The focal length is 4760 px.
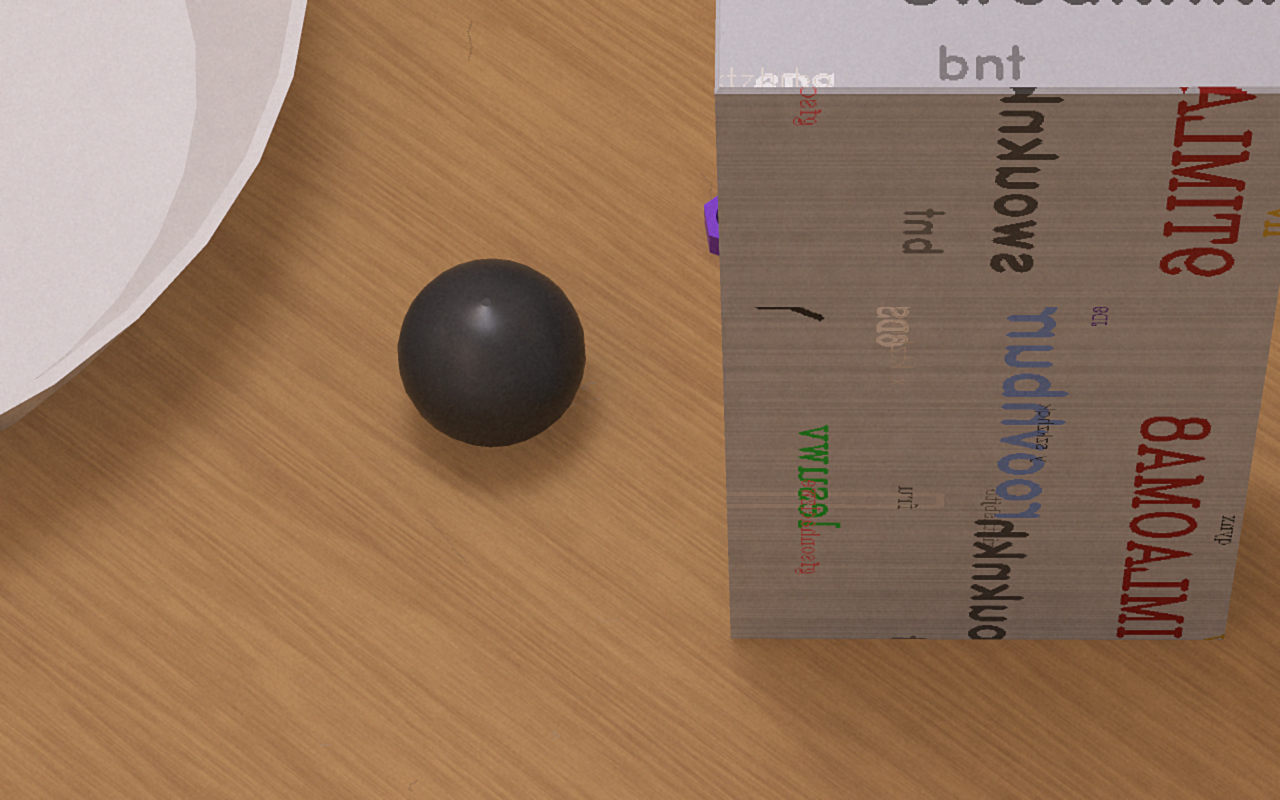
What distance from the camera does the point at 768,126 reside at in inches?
30.31

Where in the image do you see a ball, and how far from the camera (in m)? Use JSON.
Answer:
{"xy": [491, 352], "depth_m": 0.915}

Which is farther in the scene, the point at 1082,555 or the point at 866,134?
the point at 1082,555

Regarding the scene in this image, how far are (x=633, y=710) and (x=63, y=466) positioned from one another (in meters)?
0.126

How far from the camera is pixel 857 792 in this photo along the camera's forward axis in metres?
0.902

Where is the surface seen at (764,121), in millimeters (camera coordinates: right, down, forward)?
(20, -45, 769)

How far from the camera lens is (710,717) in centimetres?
91.1

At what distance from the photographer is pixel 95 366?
0.957 meters

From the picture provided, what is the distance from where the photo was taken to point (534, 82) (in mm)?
989

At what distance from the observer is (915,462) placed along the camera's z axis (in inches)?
33.87

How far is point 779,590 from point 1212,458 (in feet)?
0.304

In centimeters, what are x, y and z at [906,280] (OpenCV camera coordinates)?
(4.5, -2.0, 80.8)

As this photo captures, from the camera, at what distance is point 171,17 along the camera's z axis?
99.6cm

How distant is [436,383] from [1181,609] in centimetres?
14.9

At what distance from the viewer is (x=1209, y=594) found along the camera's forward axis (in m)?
0.900

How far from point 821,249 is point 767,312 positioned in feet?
0.072

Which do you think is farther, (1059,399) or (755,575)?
(755,575)

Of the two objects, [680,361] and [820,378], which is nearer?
[820,378]
